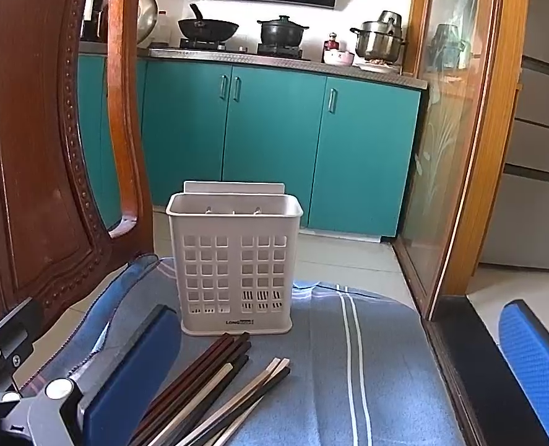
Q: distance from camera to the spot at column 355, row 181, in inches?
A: The depth is 66.1 inches.
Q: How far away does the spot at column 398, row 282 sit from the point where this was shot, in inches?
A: Approximately 57.3 inches.
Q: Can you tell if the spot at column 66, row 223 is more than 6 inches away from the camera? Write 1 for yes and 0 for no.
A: 1
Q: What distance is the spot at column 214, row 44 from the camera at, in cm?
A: It's 171.1 centimetres away.
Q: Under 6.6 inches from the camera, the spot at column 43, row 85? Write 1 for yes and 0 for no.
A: 0
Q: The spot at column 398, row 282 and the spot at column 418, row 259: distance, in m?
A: About 0.136 metres apart.
